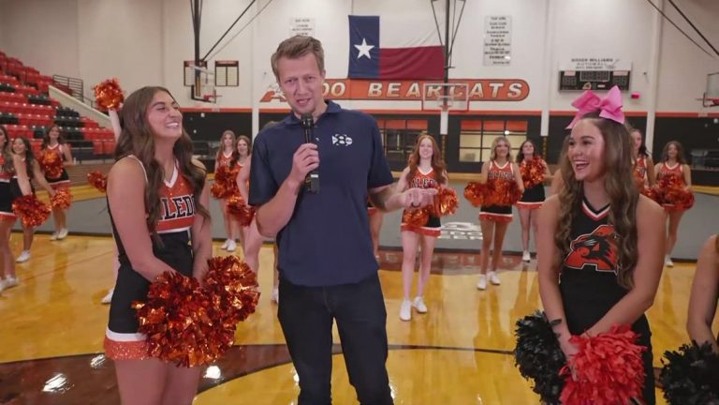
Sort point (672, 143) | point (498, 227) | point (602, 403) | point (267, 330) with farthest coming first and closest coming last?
point (672, 143) > point (498, 227) > point (267, 330) > point (602, 403)

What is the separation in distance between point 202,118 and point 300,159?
753 inches

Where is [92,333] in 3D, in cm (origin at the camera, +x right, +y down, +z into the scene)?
(-203, 99, 389)

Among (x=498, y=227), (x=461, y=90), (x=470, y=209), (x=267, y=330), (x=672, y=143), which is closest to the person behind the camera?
(x=267, y=330)

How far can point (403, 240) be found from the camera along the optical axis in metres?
4.56

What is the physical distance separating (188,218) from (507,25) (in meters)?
17.5

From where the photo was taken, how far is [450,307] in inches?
183

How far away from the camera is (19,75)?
59.8 ft

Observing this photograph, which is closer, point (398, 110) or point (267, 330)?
point (267, 330)

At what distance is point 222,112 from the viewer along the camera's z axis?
19391 millimetres

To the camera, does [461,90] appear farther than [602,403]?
Yes

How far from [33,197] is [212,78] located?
14.7 metres

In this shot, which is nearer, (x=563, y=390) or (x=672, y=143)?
(x=563, y=390)

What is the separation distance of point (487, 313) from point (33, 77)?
1992 cm

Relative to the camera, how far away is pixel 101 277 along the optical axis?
549cm

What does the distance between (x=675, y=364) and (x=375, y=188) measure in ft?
3.73

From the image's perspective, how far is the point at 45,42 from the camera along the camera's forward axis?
780 inches

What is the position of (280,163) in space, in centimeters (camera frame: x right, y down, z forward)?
(-27, -13, 178)

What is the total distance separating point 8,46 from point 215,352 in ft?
77.6

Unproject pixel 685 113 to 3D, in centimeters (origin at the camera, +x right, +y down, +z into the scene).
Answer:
(1065, -289, 1672)

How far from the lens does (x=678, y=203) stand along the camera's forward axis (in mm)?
6016

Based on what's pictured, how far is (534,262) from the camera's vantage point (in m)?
6.34

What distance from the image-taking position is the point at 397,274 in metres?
5.75
